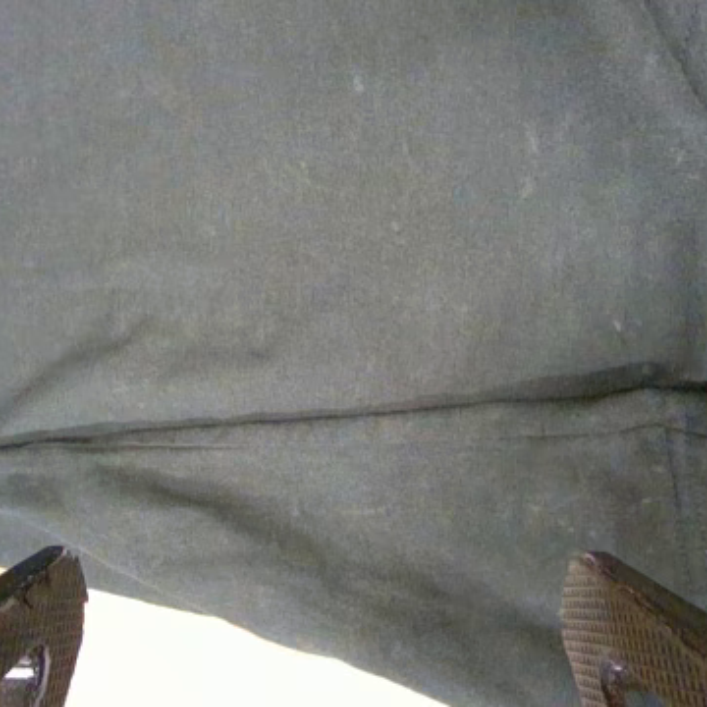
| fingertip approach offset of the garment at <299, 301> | 15 cm |
